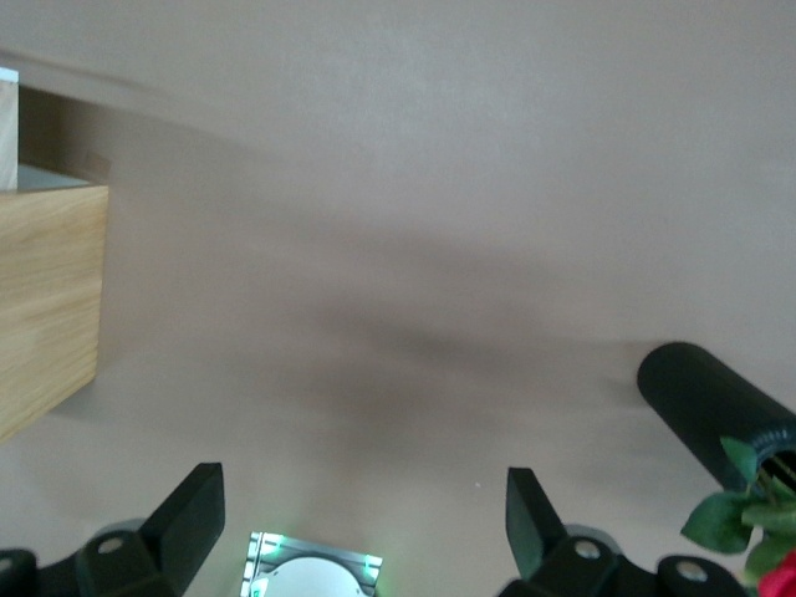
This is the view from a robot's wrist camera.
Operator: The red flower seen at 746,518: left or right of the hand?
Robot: Right
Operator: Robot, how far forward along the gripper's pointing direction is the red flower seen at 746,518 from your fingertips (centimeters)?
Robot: Around 17.2 cm
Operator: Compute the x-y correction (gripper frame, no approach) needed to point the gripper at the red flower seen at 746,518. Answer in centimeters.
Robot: Right 26.7 cm; down 12.2 cm
